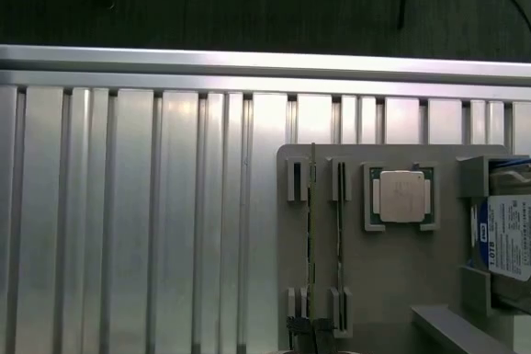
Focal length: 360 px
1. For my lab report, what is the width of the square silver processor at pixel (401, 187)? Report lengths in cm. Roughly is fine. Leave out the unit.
4
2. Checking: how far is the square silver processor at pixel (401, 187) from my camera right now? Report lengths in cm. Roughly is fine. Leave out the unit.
30
